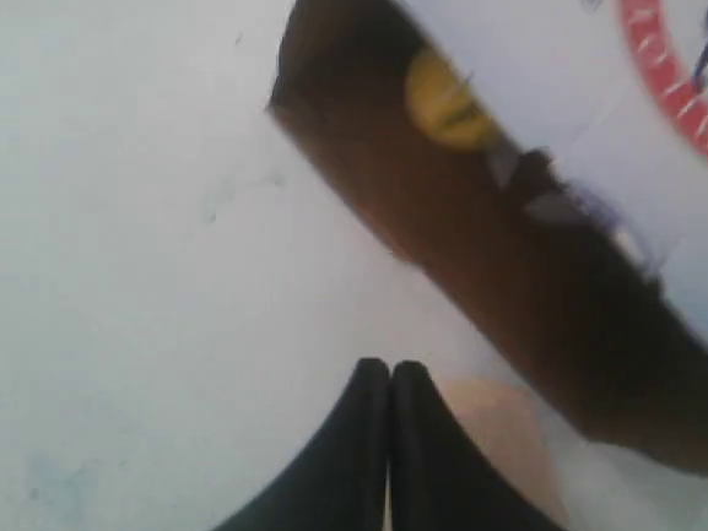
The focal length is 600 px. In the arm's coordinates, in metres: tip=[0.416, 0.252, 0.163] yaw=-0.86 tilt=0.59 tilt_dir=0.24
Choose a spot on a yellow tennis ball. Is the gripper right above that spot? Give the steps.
Yellow tennis ball: at (446, 112)
Going straight down, the gripper lands at: (279, 370)
Gap right in the image ≈ 0.078 m
Gap up in the image ≈ 0.130 m
Image right, in the arm's axes = (cos(yaw), sin(yaw)) = (cos(-0.86), sin(-0.86)) = (0.652, -0.758)
Image up, in the arm's axes = (-sin(yaw), cos(yaw)) = (0.758, 0.652)
Move = gap right * image right + gap up * image up = 0.078 * (0.652, -0.758) + 0.130 * (0.758, 0.652) = (0.149, 0.026) m
New position = tip + move = (0.416, 0.252) + (0.149, 0.026) = (0.565, 0.278) m
Length of the move = sqrt(0.149^2 + 0.026^2) = 0.151 m
Lined up (within 0.02 m)? 0.151 >= 0.02, so no
